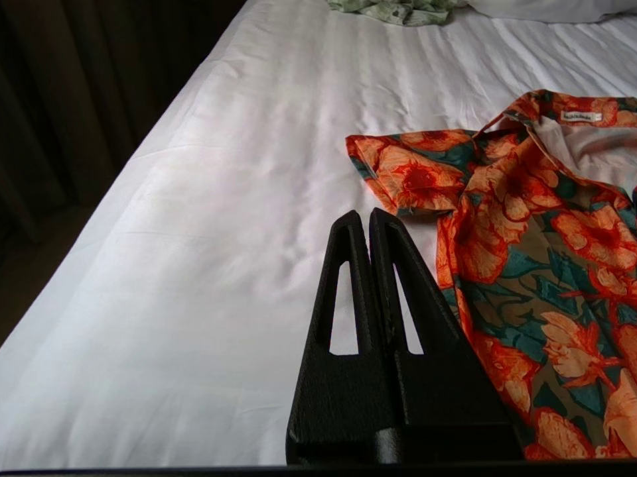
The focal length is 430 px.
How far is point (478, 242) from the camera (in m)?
0.420
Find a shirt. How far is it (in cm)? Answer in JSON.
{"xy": [594, 269], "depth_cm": 40.2}
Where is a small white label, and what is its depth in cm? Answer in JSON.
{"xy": [570, 114], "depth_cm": 65.0}
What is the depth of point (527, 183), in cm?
51.5
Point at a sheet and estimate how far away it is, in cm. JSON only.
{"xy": [139, 378], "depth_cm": 26.9}
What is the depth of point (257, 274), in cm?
35.4
